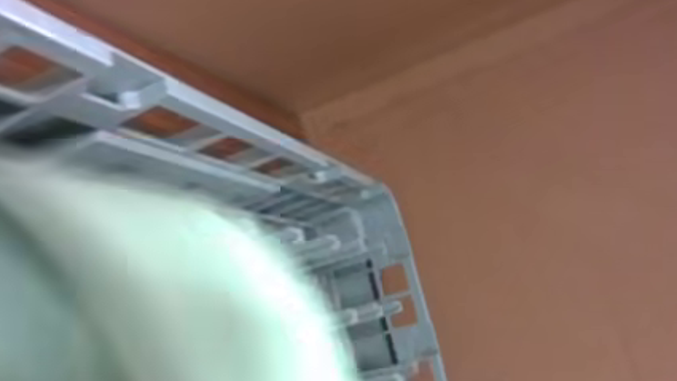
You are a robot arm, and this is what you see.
[request] Which of these is closer to the viewer: the point at (69,11) or the point at (507,86)?
[reply] the point at (69,11)
[request] The point at (328,72) or the point at (112,66): which one is nearer the camera?
[reply] the point at (112,66)
[request] Camera-wise, the point at (663,341) or the point at (516,91), which is closer?
[reply] the point at (663,341)
